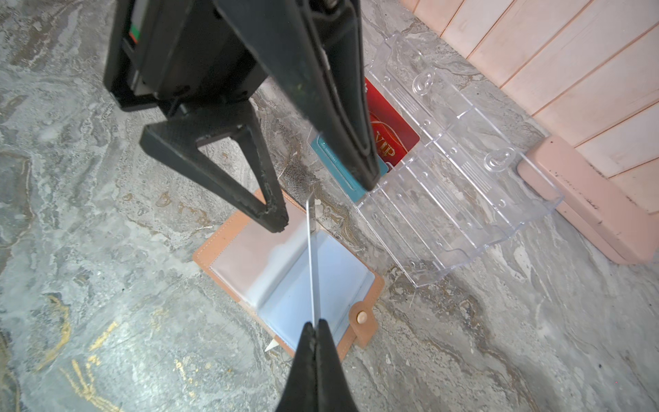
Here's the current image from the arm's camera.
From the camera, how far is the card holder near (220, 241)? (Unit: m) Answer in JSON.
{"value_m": 0.222}

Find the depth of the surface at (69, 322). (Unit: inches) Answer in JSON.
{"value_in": 7.4}

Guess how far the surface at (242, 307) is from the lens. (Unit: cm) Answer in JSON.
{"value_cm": 21.1}

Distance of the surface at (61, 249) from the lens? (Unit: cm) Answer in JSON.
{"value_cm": 20.5}

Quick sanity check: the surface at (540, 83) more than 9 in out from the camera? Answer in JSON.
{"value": true}

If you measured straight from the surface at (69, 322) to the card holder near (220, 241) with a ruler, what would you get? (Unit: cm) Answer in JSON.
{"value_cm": 12.8}

